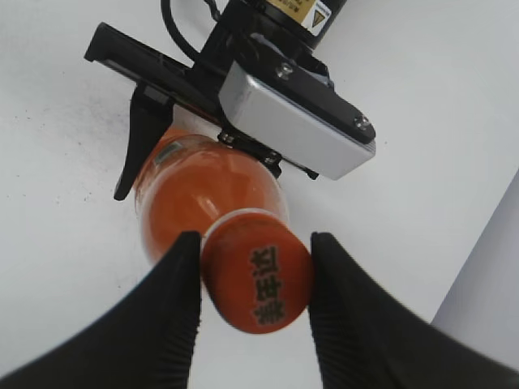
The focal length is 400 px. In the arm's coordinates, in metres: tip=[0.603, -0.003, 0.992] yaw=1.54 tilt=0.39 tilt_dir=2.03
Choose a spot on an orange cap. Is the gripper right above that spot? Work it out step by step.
Orange cap: at (258, 279)
Spot straight below the gripper: (257, 263)
Offset right in the image ≈ -0.006 m
Offset up in the image ≈ 0.004 m
Image right, in the arm's axes = (cos(yaw), sin(yaw)) = (cos(1.54), sin(1.54)) = (0.031, 1.000)
Image up, in the arm's axes = (-sin(yaw), cos(yaw)) = (-1.000, 0.031)
Move = offset right × image right + offset up × image up = -0.006 × (0.031, 1.000) + 0.004 × (-1.000, 0.031) = (-0.004, -0.006) m
Target = tip + move = (0.603, -0.003) + (-0.004, -0.006) = (0.599, -0.009) m
Length of the move = √((-0.004)² + (-0.006)²) = 0.007 m
Lined up (within 0.02 m)? 0.007 < 0.02, so yes
